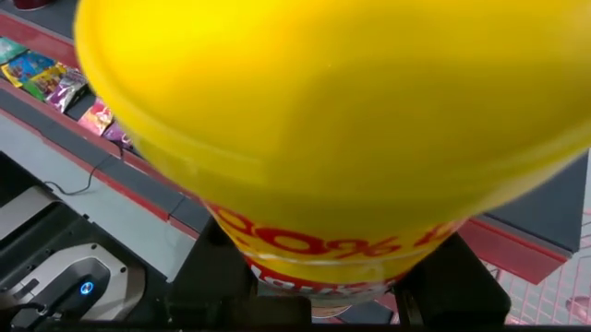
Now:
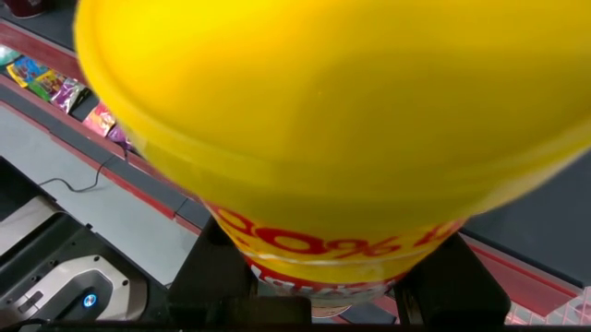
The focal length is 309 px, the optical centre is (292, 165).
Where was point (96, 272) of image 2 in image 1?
[93, 260]
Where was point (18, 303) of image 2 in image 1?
[13, 291]
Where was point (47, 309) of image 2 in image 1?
[43, 296]
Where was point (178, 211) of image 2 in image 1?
[173, 213]
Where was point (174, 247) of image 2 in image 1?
[167, 249]
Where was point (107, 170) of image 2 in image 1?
[100, 172]
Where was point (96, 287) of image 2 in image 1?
[93, 274]
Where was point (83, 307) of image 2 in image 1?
[80, 294]
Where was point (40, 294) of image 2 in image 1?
[35, 282]
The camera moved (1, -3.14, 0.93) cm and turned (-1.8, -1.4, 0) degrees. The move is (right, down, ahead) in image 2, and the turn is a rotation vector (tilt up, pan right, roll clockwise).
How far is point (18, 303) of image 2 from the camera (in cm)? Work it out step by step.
Match in image 1: (13, 291)
Lens distortion: small
With the camera's turn undone = (13, 291) rotated by (1.8, 1.4, 0) degrees = (30, 277)
Disparity in y = 277 - 303 = -26 px
Pixels from centre = 277 - 165 = 112 px
Depth = (focal length * move down - pixels from centre * move ahead) / disparity = (309 * (-3.14) - 112 * 0.93) / (-26) = (-970.26 - 104.16) / (-26) = -1074.42 / (-26) = 41.3 cm
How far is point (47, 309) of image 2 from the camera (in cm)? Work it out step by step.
Match in image 1: (43, 296)
Lens distortion: small
With the camera's turn undone = (43, 296) rotated by (1.8, 1.4, 0) degrees = (58, 282)
Disparity in y = 282 - 309 = -27 px
Pixels from centre = 282 - 165 = 117 px
Depth = (focal length * move down - pixels from centre * move ahead) / disparity = (309 * (-3.14) - 117 * 0.93) / (-27) = (-970.26 - 108.81) / (-27) = -1079.07 / (-27) = 40.0 cm
